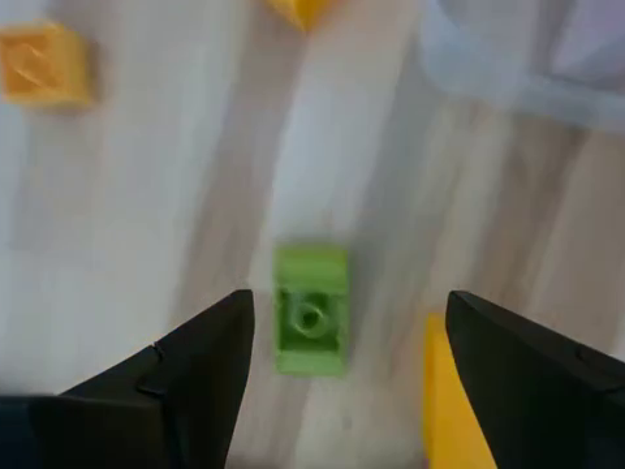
**Question:** what depth is the point at (267, 172) at
**Answer:** approximately 203mm

**Question:** Measure how far the orange brick near (41, 63) and the point at (397, 115) are from each other.
**Answer:** approximately 161mm

**Question:** Straight-line distance, the small green brick near (310, 313) to the point at (481, 312)?
**Answer:** approximately 110mm

**Question:** From where this photo was taken, how far away is the small green brick near (310, 313)?
**Answer:** approximately 191mm

**Question:** Find the depth of the orange brick near (41, 63).
**Answer:** approximately 187mm

**Question:** Which of the point at (397, 115) and the point at (481, 312) is the camera farther from?
**Answer:** the point at (397, 115)

